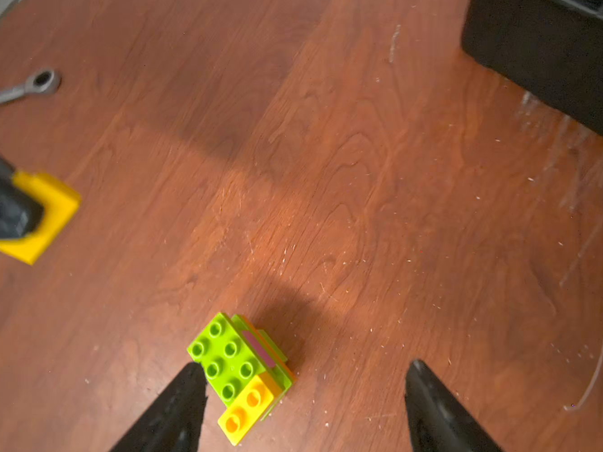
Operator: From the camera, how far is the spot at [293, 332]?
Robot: 25.8 centimeters
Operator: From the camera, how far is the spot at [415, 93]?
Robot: 30.1 centimeters
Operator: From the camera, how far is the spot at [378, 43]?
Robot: 32.7 centimeters
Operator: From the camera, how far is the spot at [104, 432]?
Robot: 26.5 centimeters
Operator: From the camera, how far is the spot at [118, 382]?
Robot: 27.4 centimeters
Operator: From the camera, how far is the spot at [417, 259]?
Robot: 25.7 centimeters
